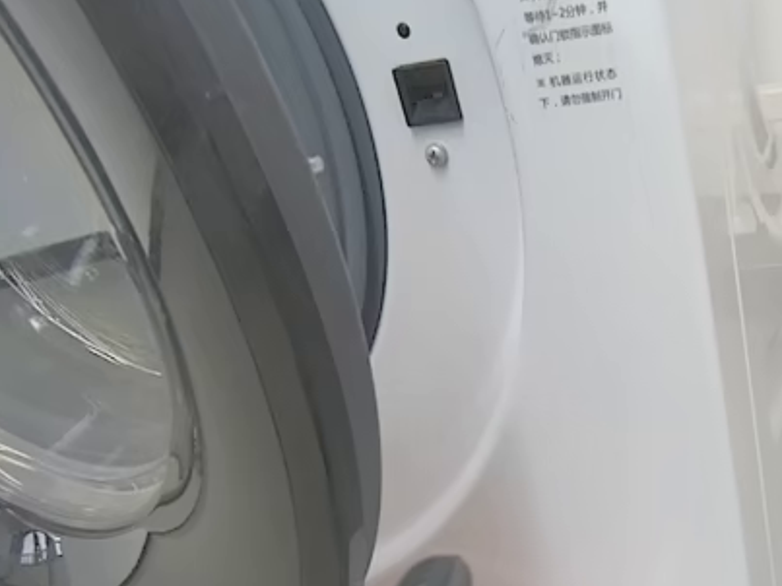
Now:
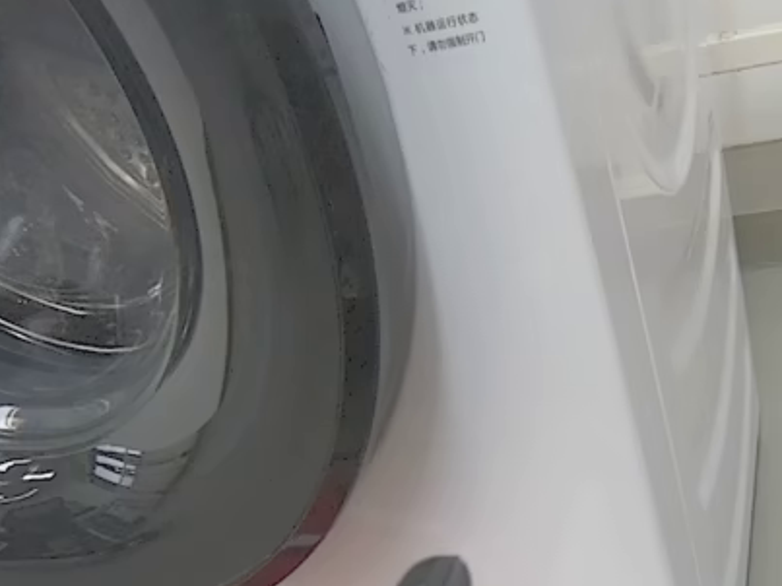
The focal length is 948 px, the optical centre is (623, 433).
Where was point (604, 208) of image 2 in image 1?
[722, 269]
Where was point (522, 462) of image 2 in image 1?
[613, 522]
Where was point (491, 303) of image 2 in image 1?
[598, 360]
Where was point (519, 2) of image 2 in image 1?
[658, 59]
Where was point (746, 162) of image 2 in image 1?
out of view
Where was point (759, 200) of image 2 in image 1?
out of view
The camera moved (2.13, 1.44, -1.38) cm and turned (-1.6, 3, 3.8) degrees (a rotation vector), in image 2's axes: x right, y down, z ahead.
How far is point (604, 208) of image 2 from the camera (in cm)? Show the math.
Match in image 1: (722, 269)
Lens distortion: small
Corrected for the turn = (722, 269) rotated by (1.6, -3, -3.8) degrees = (661, 238)
Disparity in x = 661 - 604 = 57 px
Pixels from centre = 661 - 623 = 38 px
Depth = (focal length * move right - pixels from centre * move ahead) / disparity = (948 * 2.13 - 38 * (-1.38)) / 57 = (2019.24 - (-52.44)) / 57 = 2071.68 / 57 = 36.3 cm
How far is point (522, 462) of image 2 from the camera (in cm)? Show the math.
Match in image 1: (613, 522)
Lens distortion: small
Corrected for the turn = (613, 522) rotated by (1.6, -3, -3.8) degrees = (568, 498)
Disparity in x = 568 - 522 = 46 px
Pixels from centre = 568 - 623 = -55 px
Depth = (focal length * move right - pixels from centre * move ahead) / disparity = (948 * 2.13 - (-55) * (-1.38)) / 46 = (2019.24 - 75.9) / 46 = 1943.34 / 46 = 42.2 cm
